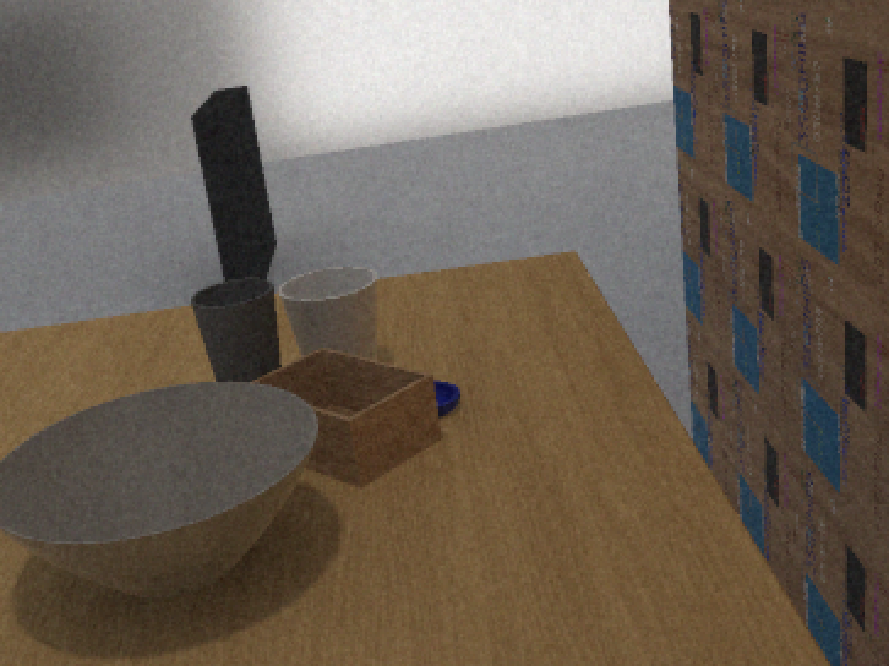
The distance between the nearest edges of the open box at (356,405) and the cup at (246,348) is 0.014 metres.
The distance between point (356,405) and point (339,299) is 0.093 metres.
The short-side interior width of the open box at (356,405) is 0.080 metres.
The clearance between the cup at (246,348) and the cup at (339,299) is 0.027 metres.
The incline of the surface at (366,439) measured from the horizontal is 89 degrees.
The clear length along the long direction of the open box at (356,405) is 0.116 metres.
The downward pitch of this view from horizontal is 21 degrees.
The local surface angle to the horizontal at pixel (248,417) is 56 degrees.
